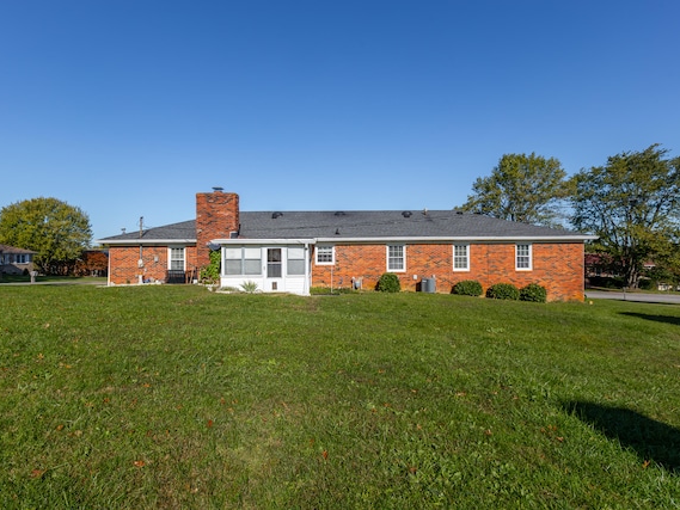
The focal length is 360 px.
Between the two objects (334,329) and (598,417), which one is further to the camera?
(334,329)

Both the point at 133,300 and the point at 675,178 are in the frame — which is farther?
the point at 675,178

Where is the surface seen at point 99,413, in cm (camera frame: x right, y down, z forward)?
(-260, 172, 390)

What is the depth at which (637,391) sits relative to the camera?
17.5 ft

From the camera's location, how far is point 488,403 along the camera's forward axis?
4668 mm

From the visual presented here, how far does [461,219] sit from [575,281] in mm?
6983

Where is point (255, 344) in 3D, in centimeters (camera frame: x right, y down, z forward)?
(-162, 171, 692)

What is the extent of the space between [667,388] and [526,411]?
9.28 feet

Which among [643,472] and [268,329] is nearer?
[643,472]

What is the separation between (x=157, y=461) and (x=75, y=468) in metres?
0.63

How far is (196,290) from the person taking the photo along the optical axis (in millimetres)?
15263

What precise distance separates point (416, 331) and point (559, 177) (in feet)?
138

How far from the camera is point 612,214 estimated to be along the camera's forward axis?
38.5 metres

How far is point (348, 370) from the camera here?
5.71 m

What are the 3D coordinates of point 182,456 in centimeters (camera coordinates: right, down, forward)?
(-142, 182, 324)

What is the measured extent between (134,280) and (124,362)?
1777cm

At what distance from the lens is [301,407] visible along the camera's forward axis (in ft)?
14.2

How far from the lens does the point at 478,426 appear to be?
401 cm

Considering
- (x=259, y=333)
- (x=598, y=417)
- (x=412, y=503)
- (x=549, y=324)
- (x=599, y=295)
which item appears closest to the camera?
(x=412, y=503)

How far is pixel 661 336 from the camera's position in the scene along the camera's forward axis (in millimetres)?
9928

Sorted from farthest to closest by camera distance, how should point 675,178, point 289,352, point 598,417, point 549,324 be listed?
point 675,178 → point 549,324 → point 289,352 → point 598,417

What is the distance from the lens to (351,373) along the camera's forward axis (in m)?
5.60

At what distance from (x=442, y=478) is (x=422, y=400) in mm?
1603
